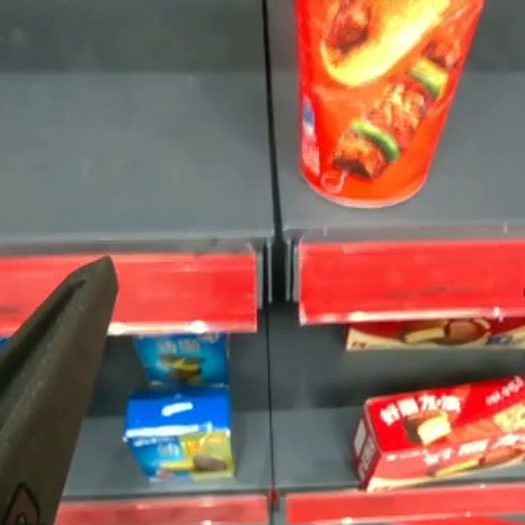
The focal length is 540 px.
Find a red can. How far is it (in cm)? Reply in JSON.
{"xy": [380, 90], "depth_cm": 20.2}
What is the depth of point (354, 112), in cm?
20.9
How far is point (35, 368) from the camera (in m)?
0.089
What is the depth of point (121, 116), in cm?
28.9
